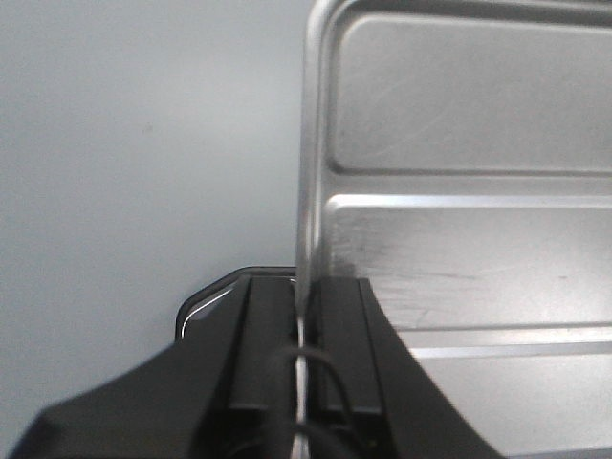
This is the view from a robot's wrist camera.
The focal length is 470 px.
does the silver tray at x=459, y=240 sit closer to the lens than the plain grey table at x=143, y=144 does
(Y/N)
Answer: Y
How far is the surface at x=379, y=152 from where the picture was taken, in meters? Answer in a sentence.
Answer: From the lens, the surface at x=379, y=152 is about 0.131 m away.
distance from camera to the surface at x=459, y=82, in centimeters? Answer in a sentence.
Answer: Measured from the camera, the surface at x=459, y=82 is 13.0 cm away.
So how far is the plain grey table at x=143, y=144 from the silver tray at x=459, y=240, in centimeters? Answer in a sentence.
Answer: The segment joining the plain grey table at x=143, y=144 and the silver tray at x=459, y=240 has a length of 88.3 cm.
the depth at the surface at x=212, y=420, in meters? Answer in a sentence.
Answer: The depth of the surface at x=212, y=420 is 0.067 m.
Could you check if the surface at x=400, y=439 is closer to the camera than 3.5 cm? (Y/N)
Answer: N
